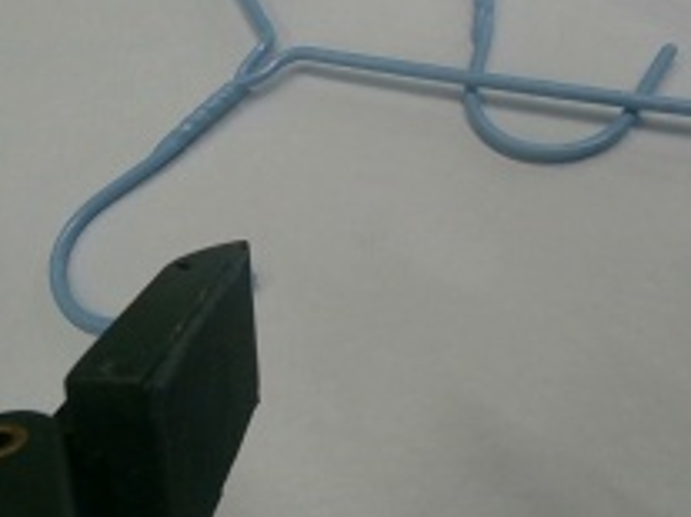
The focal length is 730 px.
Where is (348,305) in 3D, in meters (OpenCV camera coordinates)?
(0.001, 0.012, 0.184)

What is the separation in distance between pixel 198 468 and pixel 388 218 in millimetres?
124

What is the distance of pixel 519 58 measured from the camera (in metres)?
0.21

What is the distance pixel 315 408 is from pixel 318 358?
13mm

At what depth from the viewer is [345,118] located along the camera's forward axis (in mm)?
215

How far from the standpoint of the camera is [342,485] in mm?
162

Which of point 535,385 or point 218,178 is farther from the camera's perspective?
point 218,178

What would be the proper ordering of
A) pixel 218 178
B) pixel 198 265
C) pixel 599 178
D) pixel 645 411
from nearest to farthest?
1. pixel 198 265
2. pixel 645 411
3. pixel 599 178
4. pixel 218 178

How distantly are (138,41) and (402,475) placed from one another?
6.79 inches

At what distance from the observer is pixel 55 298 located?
0.20 metres

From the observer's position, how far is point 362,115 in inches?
8.43

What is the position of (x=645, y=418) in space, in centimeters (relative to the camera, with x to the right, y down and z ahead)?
(6.6, 3.5, 15.3)

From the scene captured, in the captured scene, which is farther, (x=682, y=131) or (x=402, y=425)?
(x=682, y=131)

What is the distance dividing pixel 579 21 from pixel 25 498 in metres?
0.20

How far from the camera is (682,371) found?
6.16 inches

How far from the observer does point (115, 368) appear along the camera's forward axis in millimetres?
70

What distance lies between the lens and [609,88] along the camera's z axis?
20.0 cm

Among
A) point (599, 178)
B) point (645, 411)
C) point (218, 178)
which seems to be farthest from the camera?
point (218, 178)

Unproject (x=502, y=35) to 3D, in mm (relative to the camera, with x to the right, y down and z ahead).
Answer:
(48, -68, 218)

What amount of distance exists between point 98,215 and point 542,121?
13.0cm

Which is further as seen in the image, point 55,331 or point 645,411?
point 55,331

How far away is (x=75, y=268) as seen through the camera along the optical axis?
8.22 inches

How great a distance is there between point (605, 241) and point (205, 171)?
11.5 cm
